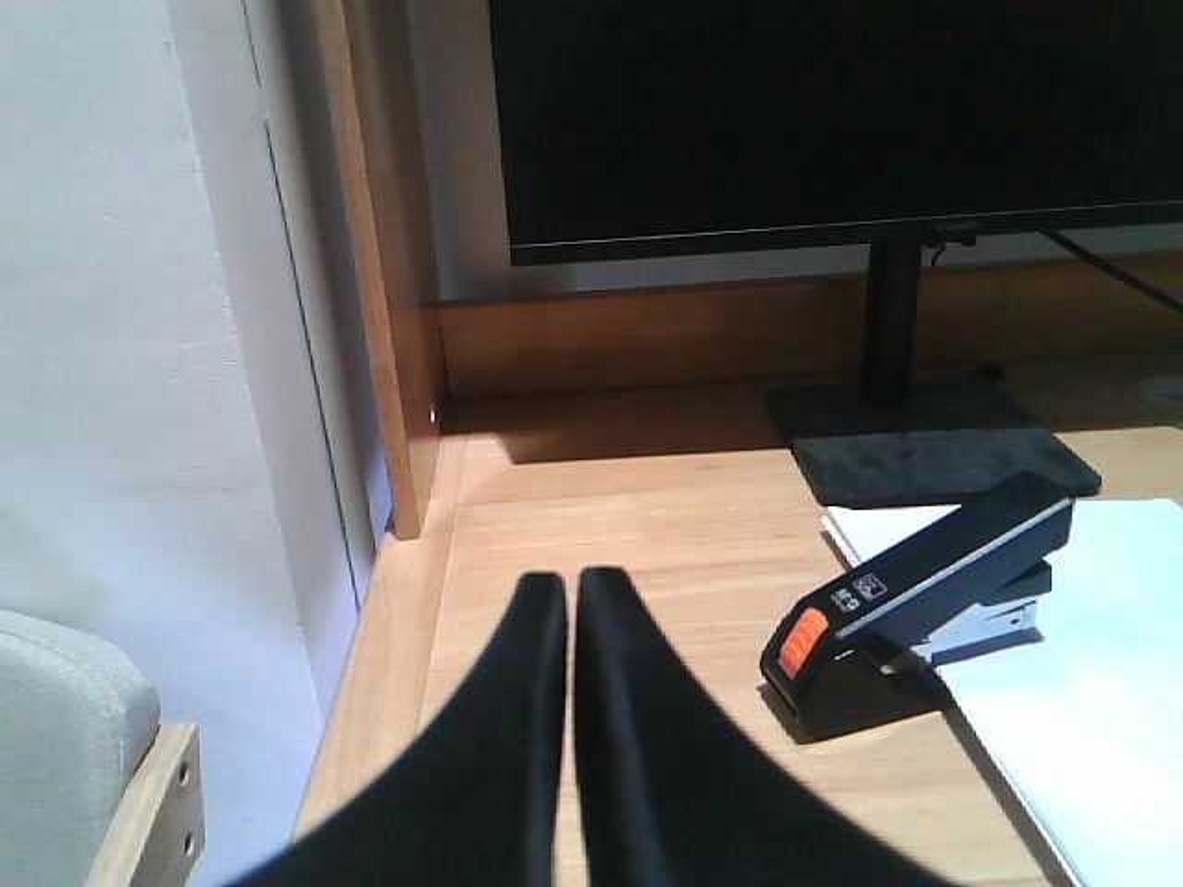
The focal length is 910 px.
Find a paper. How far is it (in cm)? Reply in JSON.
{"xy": [1074, 712], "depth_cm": 39.2}
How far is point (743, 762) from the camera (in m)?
0.07
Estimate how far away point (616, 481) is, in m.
0.63
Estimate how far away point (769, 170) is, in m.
0.54
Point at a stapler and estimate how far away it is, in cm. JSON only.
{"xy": [853, 660], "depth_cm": 39.0}
